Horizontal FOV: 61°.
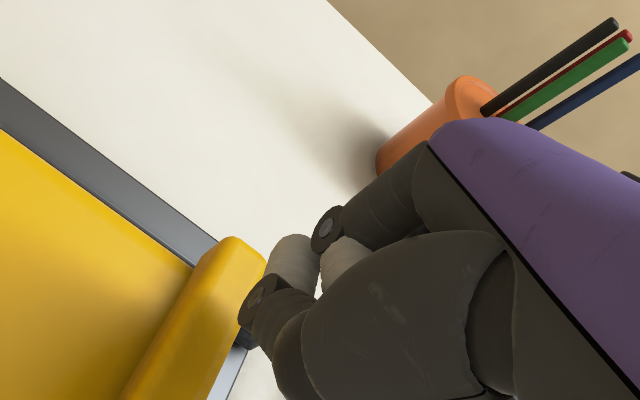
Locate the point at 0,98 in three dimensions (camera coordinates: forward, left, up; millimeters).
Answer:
(212, 125, 40)

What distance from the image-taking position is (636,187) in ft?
0.26

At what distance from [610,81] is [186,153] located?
27.4cm

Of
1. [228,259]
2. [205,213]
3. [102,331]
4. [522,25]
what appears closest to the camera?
[102,331]

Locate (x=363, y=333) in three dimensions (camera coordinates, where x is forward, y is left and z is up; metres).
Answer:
(0.091, -0.007, -0.022)

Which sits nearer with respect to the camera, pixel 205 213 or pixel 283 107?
pixel 205 213

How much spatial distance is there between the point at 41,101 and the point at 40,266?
14.2 centimetres

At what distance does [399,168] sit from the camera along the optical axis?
5.48 inches

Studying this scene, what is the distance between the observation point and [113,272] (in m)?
0.18

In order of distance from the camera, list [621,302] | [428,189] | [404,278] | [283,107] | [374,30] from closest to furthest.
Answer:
[621,302] → [404,278] → [428,189] → [283,107] → [374,30]

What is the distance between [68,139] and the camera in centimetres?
22.2

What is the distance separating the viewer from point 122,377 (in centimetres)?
17.0

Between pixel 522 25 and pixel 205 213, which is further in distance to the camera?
pixel 522 25

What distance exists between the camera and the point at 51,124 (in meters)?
0.22

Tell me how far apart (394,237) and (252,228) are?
0.19 metres

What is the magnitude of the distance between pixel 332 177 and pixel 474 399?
1.046ft

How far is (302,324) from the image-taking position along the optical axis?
0.11 m

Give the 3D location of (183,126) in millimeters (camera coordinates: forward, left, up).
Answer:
(331, 84, 45)

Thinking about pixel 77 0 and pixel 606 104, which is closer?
pixel 77 0

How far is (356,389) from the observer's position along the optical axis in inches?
3.77

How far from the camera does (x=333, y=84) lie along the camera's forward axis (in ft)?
1.50

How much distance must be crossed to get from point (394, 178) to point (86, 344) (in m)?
0.11

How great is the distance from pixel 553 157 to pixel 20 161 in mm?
166
